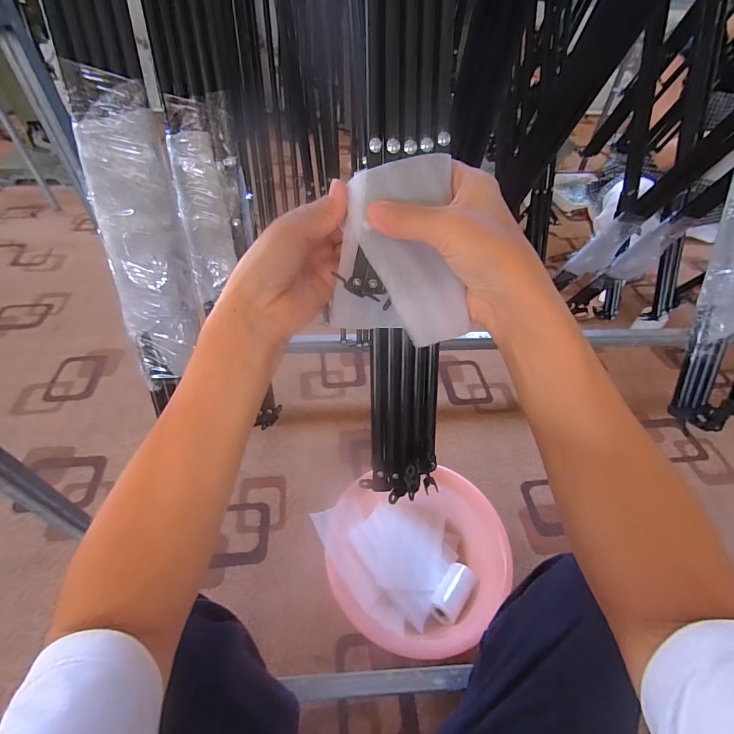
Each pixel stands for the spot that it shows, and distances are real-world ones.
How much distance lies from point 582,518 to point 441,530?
0.704 m

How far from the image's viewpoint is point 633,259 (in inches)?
25.19

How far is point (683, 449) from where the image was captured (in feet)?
3.638

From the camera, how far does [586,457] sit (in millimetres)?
215

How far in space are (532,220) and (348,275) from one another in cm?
59.8

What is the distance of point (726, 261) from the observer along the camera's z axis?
0.331 meters

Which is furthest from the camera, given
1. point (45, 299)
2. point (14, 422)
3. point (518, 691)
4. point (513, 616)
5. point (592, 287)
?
point (45, 299)

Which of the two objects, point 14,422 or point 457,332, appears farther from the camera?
point 14,422

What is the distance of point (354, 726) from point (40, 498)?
644mm

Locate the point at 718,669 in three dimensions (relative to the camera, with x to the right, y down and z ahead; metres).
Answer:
(0.162, 0.140, 0.178)

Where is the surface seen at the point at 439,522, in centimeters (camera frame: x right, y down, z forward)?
(16.4, 35.3, 87.2)

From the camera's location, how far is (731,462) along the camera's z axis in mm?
1065

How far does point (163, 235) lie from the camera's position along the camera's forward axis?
0.946 feet

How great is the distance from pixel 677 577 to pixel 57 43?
1.594ft

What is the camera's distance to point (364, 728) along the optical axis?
682 mm

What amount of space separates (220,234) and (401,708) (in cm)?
84.3

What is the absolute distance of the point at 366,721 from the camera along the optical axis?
688 millimetres

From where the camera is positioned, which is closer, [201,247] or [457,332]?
[457,332]

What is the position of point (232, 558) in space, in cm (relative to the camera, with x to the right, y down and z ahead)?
(-30.4, 43.1, 86.8)

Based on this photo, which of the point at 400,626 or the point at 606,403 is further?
the point at 400,626

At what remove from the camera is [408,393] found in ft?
0.961

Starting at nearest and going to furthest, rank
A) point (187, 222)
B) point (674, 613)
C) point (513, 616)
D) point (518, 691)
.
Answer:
point (674, 613), point (187, 222), point (518, 691), point (513, 616)

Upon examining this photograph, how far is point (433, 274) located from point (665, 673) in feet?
0.791
